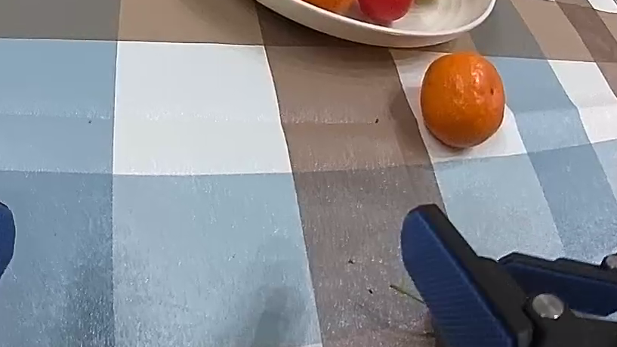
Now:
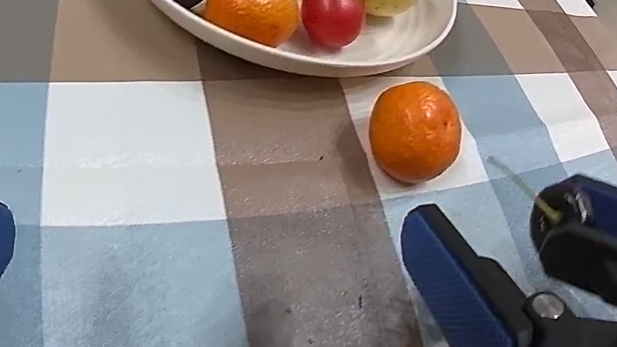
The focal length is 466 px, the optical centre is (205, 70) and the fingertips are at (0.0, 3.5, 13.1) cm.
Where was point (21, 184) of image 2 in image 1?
[91, 135]
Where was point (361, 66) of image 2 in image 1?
[414, 36]
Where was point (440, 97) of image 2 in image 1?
[487, 66]
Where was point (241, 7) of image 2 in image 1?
out of view
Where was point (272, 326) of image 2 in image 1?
[335, 275]
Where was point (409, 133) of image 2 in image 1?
[460, 97]
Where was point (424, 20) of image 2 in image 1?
[466, 1]
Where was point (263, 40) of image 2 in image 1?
[326, 6]
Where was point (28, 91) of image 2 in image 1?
[95, 49]
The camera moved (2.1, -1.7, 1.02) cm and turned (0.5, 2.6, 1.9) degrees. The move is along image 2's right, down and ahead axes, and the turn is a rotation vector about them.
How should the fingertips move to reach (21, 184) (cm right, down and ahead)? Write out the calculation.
Match in image 1: (91, 135)
Lens distortion: too large to triangulate
Estimated depth ≈ 18.1 cm
Right of the camera ≈ -7.8 cm
Down from the camera ≈ 4.8 cm
From the fingertips = (right, down, depth) − fingertips = (-7.8, 4.8, 18.1) − (0.0, 3.5, 13.1) = (-7.8, 1.3, 5.0) cm
Is that point where the fingertips would close? no
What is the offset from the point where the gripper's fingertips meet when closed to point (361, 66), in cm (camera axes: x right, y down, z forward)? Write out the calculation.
Match in image 1: (414, 36)
Lens distortion: too large to triangulate
Estimated depth ≈ 21.5 cm
Right of the camera ≈ 7.5 cm
Down from the camera ≈ -0.2 cm
From the fingertips = (right, down, depth) − fingertips = (7.5, -0.2, 21.5) − (0.0, 3.5, 13.1) = (7.5, -3.7, 8.4) cm
Is that point where the fingertips would close? no
